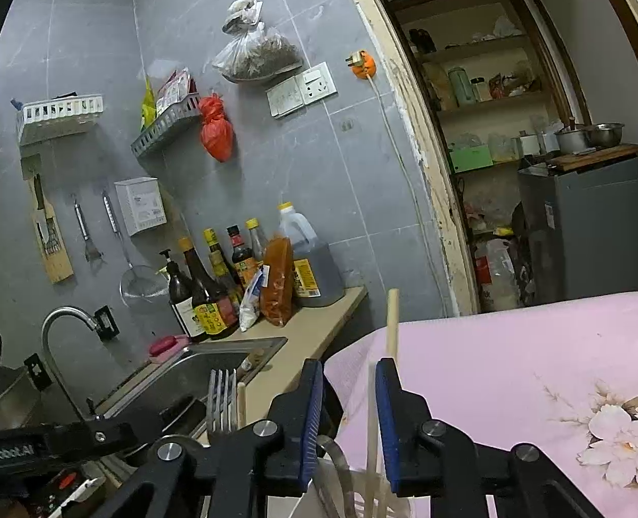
* **camera depth of the spot at column 404, row 60 (centimeters):** 59.7
* **depth excess of the spot at column 343, row 371 over the spot at column 197, row 430 (centimeters):** 8.9
* **the spot at column 476, row 371 camera distance (centimeters):** 31.9
